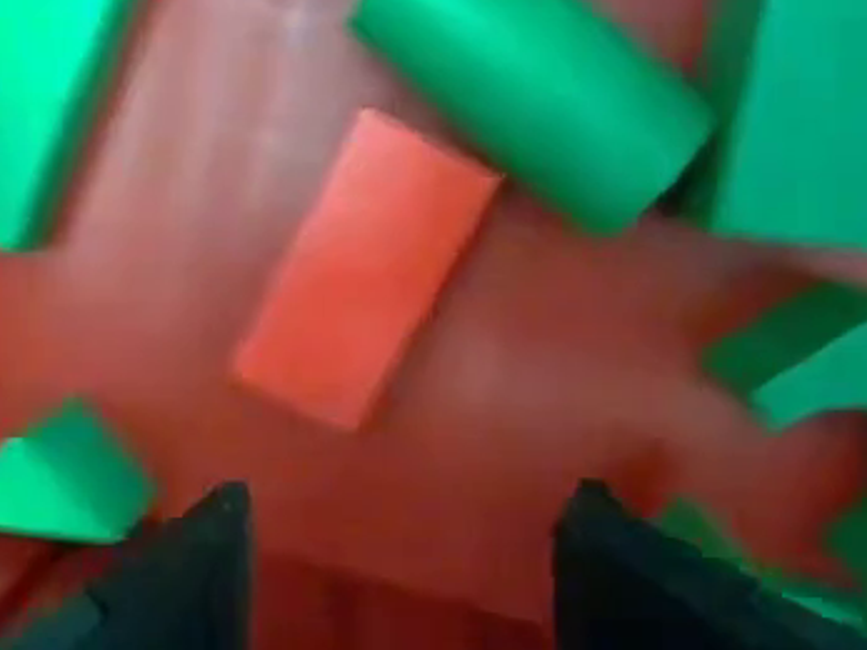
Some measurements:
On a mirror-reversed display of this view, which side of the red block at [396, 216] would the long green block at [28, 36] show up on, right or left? Right.
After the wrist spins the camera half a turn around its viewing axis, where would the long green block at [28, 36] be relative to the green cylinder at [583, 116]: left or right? Right.
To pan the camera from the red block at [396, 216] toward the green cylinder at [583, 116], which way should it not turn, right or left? Left.
